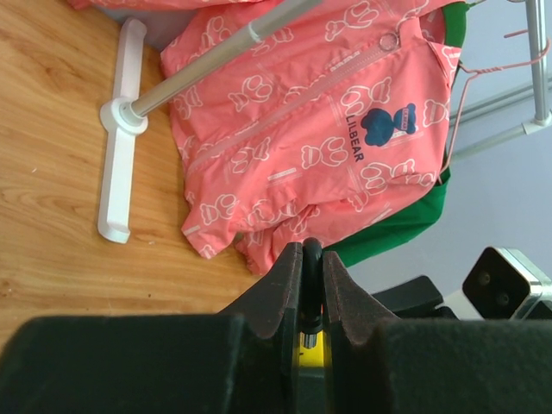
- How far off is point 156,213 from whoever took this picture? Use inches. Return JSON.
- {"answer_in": 22.3}
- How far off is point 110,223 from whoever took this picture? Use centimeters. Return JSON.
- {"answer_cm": 47.7}
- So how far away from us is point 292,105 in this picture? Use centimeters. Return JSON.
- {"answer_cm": 49.1}
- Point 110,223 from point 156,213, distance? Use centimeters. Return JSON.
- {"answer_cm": 9.5}
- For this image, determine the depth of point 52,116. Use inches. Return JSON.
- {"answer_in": 19.0}
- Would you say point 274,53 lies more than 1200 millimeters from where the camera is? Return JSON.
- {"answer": false}
